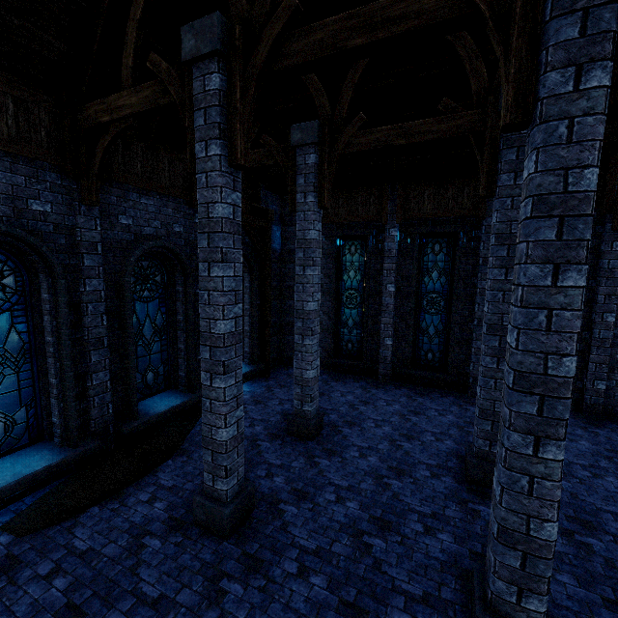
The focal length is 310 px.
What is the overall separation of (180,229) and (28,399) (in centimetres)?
484

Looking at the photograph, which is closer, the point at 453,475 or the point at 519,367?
the point at 519,367

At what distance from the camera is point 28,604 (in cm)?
376

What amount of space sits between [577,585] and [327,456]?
13.8 feet

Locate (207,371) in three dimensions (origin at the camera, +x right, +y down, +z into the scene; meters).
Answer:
(-1.52, 0.93, 4.62)

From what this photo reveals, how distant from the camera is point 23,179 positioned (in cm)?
519

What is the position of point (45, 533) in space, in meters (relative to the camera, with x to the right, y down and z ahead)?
(-4.06, 3.47, 4.77)

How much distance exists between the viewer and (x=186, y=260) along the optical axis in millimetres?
8438

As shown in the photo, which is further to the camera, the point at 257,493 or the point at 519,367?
the point at 257,493

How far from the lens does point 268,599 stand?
3.87 meters

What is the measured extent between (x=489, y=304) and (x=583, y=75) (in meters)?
3.78

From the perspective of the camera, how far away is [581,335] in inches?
358

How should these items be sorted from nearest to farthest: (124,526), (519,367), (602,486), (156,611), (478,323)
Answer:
(519,367) < (156,611) < (124,526) < (602,486) < (478,323)

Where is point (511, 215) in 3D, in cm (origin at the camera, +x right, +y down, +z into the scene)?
(353, -163, 539)

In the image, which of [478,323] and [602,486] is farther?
[478,323]

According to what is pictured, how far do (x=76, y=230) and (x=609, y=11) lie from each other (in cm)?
773

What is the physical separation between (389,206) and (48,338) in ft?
32.9

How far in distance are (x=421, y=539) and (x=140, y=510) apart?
463 cm

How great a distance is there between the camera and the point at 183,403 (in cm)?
819

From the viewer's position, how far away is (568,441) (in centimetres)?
764

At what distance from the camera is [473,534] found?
4.88 metres

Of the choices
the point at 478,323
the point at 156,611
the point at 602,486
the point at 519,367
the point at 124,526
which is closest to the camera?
the point at 519,367

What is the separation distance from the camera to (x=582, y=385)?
30.1ft
